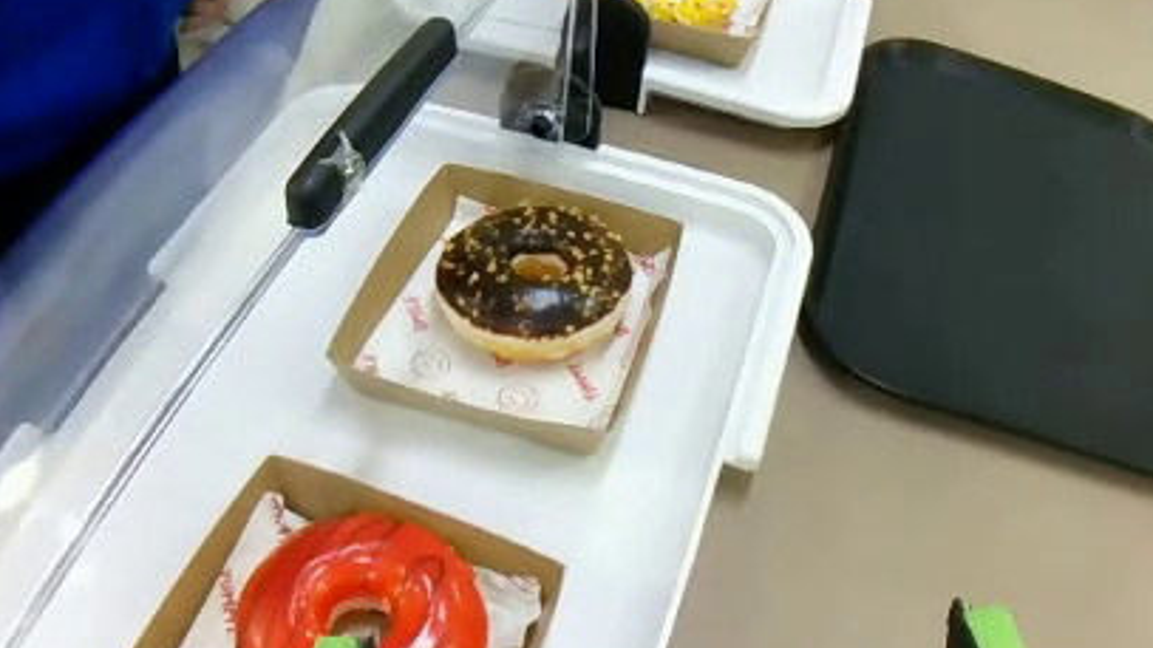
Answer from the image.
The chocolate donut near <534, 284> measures 3.6 inches across.
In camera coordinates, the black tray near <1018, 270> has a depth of 22.2 inches.
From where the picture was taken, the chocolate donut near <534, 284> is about 18.8 inches away.
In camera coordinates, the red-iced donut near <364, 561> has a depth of 14.3 inches.
